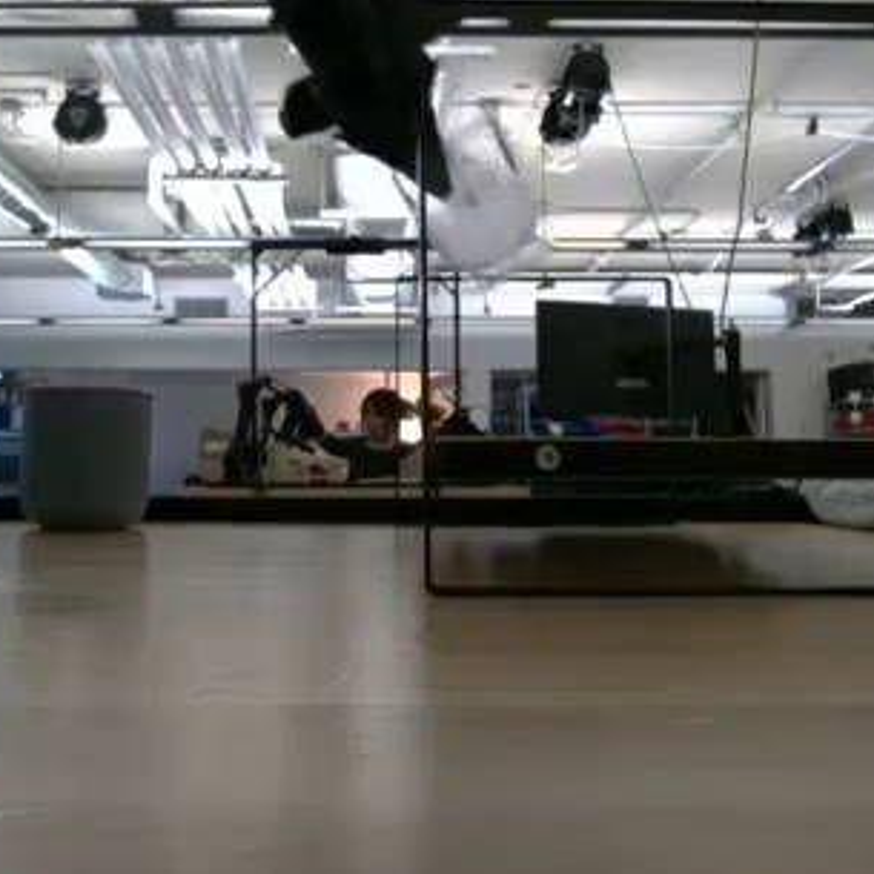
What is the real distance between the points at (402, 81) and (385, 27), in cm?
6.6
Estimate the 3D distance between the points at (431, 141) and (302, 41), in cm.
9.5
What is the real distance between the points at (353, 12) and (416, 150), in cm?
8.5
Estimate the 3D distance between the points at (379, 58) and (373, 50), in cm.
0.5
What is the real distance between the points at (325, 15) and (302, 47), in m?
0.026
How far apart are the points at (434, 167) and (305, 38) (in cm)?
10.6
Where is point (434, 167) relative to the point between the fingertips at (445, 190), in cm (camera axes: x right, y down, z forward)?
-0.8, -1.1, -1.2
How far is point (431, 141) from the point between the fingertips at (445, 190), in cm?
3.3
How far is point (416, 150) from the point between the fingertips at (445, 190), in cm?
3.4
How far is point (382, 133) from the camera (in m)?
0.542
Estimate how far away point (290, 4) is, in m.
0.523
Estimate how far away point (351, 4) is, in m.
0.526
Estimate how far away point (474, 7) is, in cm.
48.1
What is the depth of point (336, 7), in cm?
52.5
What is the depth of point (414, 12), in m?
0.469
